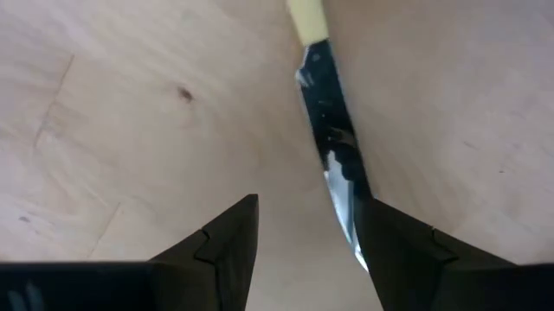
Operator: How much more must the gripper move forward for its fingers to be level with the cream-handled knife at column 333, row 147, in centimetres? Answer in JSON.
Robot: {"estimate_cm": 1.2}
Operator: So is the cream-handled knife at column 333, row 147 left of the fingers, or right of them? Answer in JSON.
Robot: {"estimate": "right"}
